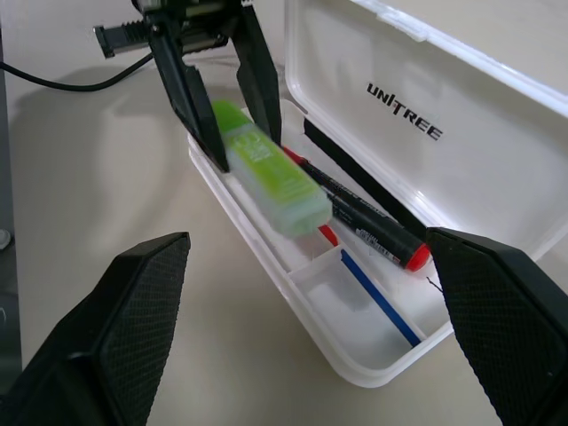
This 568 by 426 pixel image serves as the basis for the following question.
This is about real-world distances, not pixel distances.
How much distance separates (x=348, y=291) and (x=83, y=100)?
26.0 centimetres

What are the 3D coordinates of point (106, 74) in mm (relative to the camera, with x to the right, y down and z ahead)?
(-155, -125, 309)

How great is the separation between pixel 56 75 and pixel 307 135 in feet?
0.757

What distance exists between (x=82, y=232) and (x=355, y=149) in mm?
181

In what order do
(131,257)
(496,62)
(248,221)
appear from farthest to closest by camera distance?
1. (248,221)
2. (496,62)
3. (131,257)

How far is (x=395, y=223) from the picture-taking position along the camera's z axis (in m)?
0.198

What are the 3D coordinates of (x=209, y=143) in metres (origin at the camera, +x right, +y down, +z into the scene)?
(-0.033, -0.033, 0.166)

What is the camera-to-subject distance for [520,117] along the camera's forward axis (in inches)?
5.18

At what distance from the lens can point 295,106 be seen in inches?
10.81

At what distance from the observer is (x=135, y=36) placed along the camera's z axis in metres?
0.168

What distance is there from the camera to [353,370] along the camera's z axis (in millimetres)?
158

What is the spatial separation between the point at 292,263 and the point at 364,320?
48mm

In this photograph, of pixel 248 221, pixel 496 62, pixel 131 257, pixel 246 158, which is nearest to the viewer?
pixel 131 257

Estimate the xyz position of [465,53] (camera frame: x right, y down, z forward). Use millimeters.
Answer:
(74, -64, 139)

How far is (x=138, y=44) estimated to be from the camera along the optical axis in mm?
174

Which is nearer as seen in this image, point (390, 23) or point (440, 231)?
point (440, 231)

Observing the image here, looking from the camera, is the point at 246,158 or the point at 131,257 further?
the point at 246,158

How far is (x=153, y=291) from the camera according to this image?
2.93 inches

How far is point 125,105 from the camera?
282 mm

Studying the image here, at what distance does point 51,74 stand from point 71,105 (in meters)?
0.054

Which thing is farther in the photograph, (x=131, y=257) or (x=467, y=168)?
(x=467, y=168)

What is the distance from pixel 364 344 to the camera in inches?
6.55

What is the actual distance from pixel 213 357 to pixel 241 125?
114 mm
